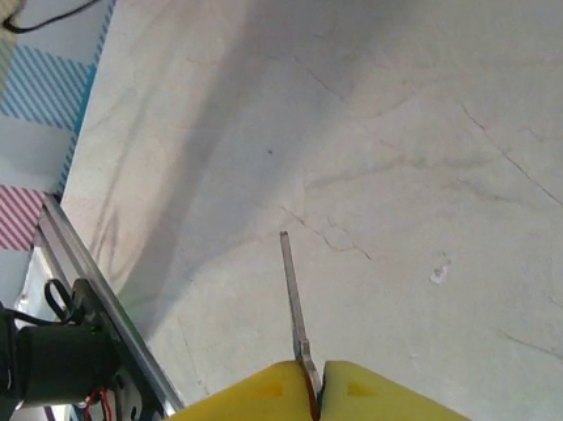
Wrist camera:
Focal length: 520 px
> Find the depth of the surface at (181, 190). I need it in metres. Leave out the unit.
0.389
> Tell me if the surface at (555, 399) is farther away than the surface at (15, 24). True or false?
False
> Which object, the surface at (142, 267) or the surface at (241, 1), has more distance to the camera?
surface at (142, 267)
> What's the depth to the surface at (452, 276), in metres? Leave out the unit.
0.198
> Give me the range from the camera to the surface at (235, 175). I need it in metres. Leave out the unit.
0.332
